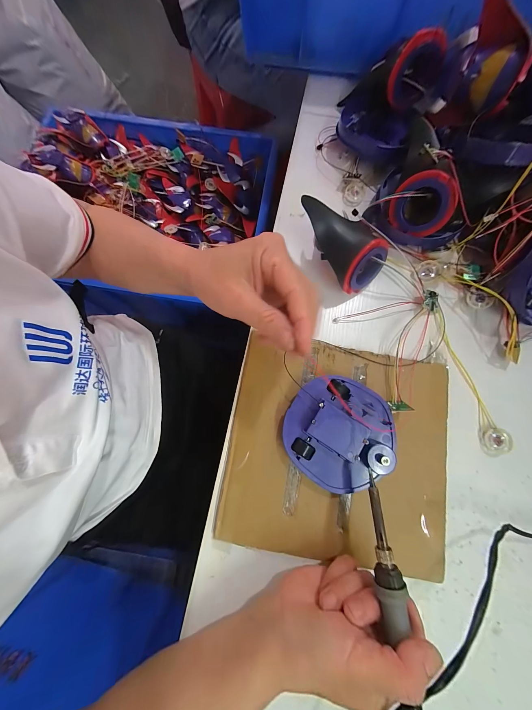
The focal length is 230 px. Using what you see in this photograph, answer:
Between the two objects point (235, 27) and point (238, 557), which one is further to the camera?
point (235, 27)

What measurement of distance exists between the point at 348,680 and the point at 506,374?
1.030ft

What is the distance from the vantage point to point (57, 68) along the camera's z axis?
956 millimetres

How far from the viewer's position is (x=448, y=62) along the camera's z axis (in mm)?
262

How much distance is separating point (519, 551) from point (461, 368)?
185 mm

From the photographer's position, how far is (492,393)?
266mm

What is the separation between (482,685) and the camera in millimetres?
208

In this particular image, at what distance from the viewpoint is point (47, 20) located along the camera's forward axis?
859mm

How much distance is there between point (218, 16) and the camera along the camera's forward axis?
0.58 m

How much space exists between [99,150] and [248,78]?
1.482 ft

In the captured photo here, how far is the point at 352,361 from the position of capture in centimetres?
26.6

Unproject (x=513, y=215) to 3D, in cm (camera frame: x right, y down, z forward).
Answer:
(24.7, -13.9, 23.3)

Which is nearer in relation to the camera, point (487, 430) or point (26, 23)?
point (487, 430)

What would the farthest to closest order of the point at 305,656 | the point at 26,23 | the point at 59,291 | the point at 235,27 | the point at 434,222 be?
1. the point at 26,23
2. the point at 235,27
3. the point at 434,222
4. the point at 59,291
5. the point at 305,656

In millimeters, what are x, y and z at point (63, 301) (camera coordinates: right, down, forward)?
(-176, -46, 202)

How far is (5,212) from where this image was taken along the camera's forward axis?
0.570 ft

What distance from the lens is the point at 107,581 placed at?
0.51 m

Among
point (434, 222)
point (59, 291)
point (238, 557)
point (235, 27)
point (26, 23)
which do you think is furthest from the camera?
point (26, 23)

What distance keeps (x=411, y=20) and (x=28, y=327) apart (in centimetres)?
60.8

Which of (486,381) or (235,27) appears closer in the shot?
(486,381)

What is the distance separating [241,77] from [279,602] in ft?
3.47

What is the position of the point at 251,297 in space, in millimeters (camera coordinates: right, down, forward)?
(-10, -40, 164)

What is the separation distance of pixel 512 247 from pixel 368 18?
0.38 m
